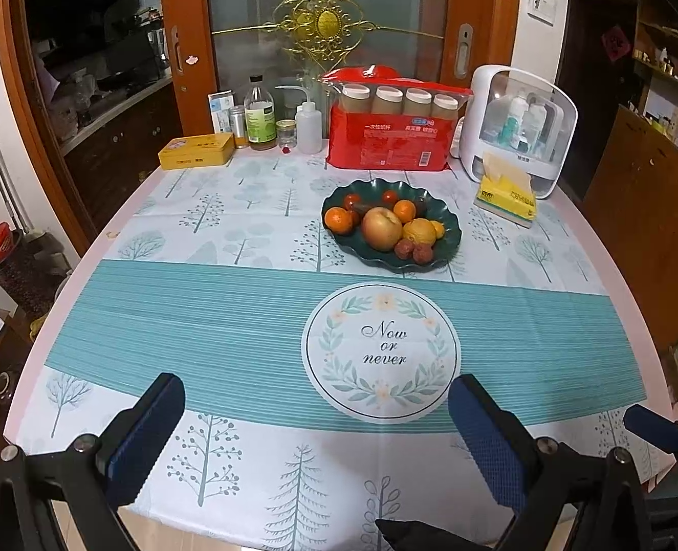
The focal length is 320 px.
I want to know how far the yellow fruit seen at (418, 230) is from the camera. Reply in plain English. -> I'd say 46.9 centimetres.
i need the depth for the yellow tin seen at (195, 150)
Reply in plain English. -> Depth: 65.7 centimetres.
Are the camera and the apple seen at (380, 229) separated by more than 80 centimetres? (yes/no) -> no
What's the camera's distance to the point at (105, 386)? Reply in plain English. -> 30.4 centimetres or so.
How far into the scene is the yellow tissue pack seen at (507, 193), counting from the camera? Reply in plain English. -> About 56.8 centimetres from the camera.
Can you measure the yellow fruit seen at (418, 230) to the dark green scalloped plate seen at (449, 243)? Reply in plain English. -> Around 6.9 centimetres.
